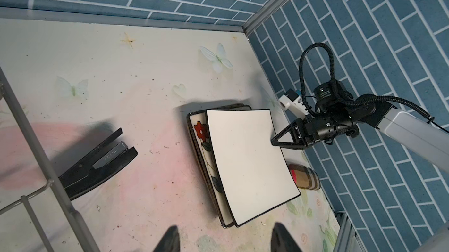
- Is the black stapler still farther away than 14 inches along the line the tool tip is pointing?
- No.
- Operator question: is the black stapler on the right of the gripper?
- No.
